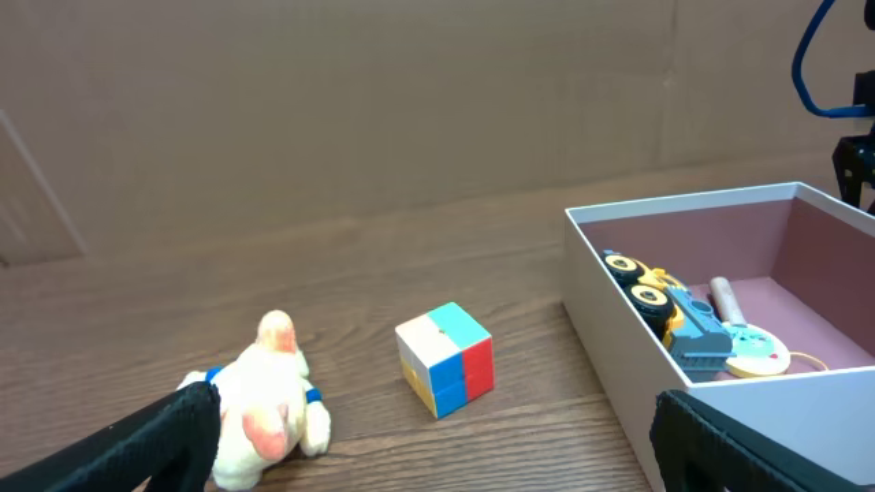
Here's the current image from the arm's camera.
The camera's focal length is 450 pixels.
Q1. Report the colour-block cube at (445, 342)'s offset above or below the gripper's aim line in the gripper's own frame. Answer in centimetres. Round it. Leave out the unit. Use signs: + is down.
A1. 11

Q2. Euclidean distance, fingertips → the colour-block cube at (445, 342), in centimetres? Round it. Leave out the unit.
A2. 20

